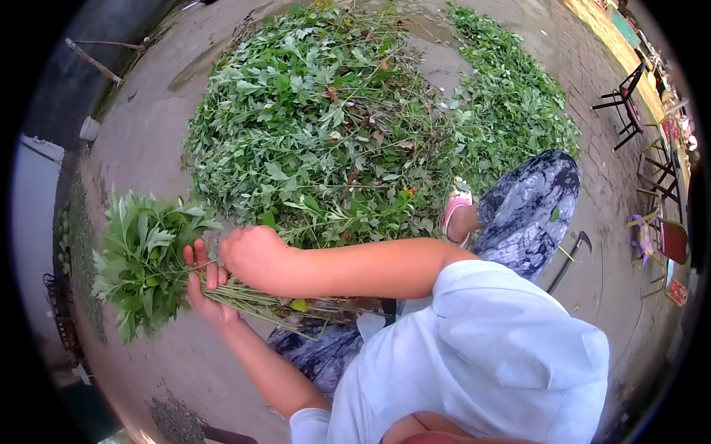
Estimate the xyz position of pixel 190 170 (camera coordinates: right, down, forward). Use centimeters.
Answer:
(-79.1, -21.9, 82.7)

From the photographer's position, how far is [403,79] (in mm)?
603

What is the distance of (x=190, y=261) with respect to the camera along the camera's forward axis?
9.35 inches

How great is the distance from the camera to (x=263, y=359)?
278 millimetres

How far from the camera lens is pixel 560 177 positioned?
0.286 m

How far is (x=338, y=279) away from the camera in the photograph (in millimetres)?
236

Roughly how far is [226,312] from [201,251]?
0.095 m

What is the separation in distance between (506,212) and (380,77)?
42.2 centimetres

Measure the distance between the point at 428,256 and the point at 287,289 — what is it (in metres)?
0.163

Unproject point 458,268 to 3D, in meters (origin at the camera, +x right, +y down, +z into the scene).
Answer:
(0.112, 0.060, 0.238)

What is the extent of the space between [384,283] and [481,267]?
0.373ft

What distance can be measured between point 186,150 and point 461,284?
115.6cm

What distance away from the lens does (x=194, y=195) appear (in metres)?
0.795

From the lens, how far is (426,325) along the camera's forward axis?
0.692 feet

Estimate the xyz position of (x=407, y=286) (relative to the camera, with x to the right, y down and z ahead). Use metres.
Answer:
(0.055, 0.080, 0.250)

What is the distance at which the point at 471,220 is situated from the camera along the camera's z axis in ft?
1.983

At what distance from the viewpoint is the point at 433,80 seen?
0.777 meters
